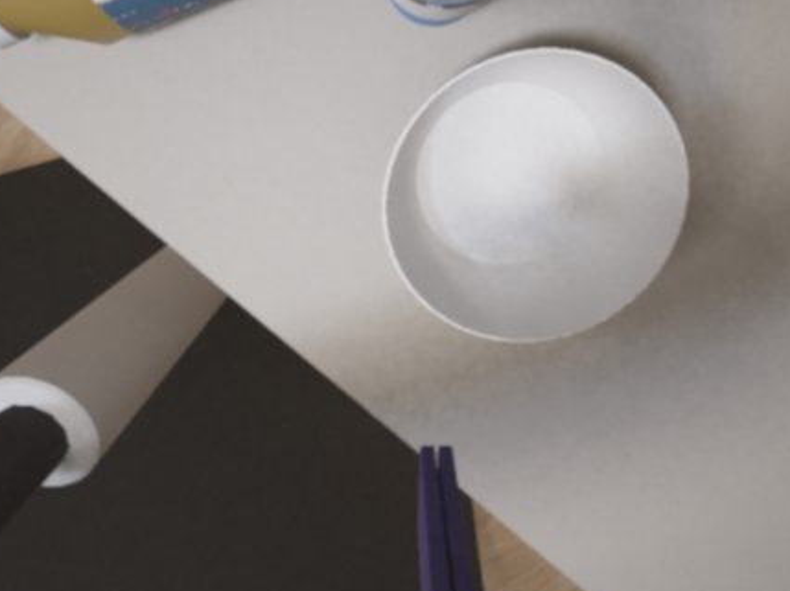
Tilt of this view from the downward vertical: 24 degrees
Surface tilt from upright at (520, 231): 90 degrees
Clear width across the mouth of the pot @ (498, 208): 13.1 cm
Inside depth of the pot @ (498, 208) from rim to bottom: 6.5 cm
